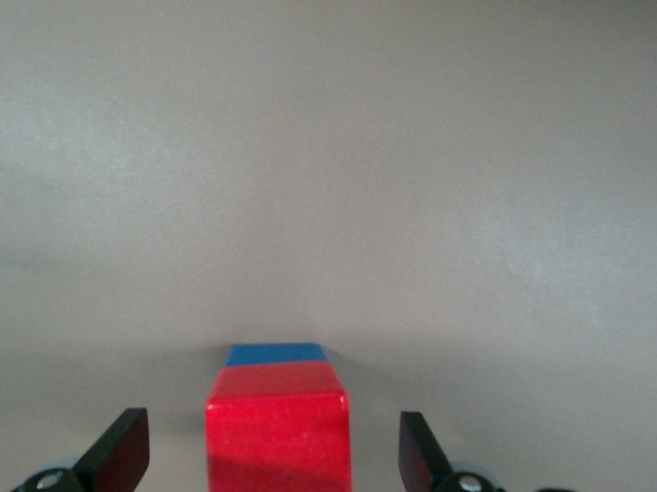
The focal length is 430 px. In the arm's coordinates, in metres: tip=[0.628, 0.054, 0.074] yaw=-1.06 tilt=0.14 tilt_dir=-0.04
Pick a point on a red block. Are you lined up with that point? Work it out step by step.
Red block: at (279, 452)
Spot straight below the gripper: (278, 421)
Error right in the image: about 0.000 m
Error up in the image: about -0.006 m
Image right, in the arm's axes = (cos(yaw), sin(yaw)) = (cos(-1.06), sin(-1.06)) = (0.489, -0.872)
Image up, in the arm's axes = (-sin(yaw), cos(yaw)) = (0.872, 0.489)
Move = error right * image right + error up * image up = 0.000 * (0.489, -0.872) + (-0.006) * (0.872, 0.489) = (-0.005, -0.003) m
Goal = tip + move = (0.628, 0.054) + (-0.005, -0.003) = (0.623, 0.051) m
Distance to move = sqrt((-0.005)^2 + (-0.003)^2) = 0.006 m
Lined up (within 0.02 m)? 0.006 < 0.02, so yes
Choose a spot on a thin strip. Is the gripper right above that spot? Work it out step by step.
Thin strip: at (275, 354)
Spot straight below the gripper: (278, 421)
Error right in the image: about 0.000 m
Error up in the image: about 0.016 m
Image right, in the arm's axes = (cos(yaw), sin(yaw)) = (cos(-1.06), sin(-1.06)) = (0.489, -0.872)
Image up, in the arm's axes = (-sin(yaw), cos(yaw)) = (0.872, 0.489)
Move = error right * image right + error up * image up = 0.000 * (0.489, -0.872) + 0.016 * (0.872, 0.489) = (0.014, 0.008) m
Goal = tip + move = (0.628, 0.054) + (0.014, 0.008) = (0.642, 0.062) m
Distance to move = sqrt(0.014^2 + 0.008^2) = 0.016 m
Lined up (within 0.02 m)? 0.016 < 0.02, so yes
